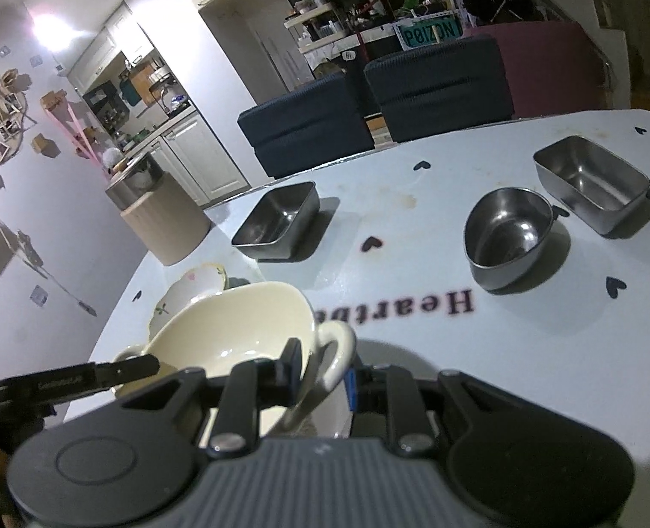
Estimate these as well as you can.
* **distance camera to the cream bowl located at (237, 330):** 21.9cm
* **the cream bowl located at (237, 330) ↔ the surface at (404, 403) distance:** 16.9cm
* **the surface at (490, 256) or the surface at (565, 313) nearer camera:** the surface at (565, 313)
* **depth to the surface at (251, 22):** 183.9cm
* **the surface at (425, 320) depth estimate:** 28.0cm
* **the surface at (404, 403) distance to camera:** 7.2cm
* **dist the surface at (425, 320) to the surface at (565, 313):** 13.3cm
